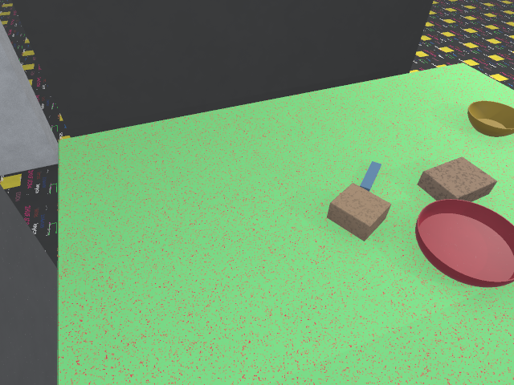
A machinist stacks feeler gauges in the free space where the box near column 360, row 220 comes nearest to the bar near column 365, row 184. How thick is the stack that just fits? about 2.6 centimeters
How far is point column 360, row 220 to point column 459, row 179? about 18.5 centimeters
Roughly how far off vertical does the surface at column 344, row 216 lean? about 1°
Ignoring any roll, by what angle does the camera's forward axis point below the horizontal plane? about 44°
